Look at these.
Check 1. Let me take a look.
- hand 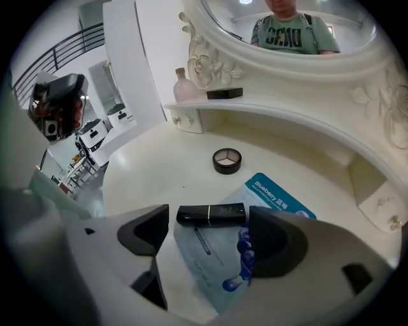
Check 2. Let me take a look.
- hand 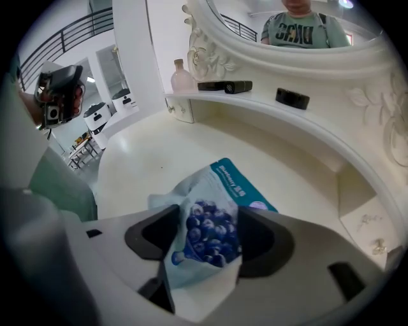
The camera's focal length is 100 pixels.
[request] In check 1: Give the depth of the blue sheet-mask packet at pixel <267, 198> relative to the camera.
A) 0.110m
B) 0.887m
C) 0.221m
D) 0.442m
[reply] A)
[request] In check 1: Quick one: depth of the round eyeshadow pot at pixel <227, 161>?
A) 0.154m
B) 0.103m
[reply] A)
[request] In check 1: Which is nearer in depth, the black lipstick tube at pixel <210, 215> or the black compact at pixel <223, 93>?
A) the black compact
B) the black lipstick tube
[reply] B)
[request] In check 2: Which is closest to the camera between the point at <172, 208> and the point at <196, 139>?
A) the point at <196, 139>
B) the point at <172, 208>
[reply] B)
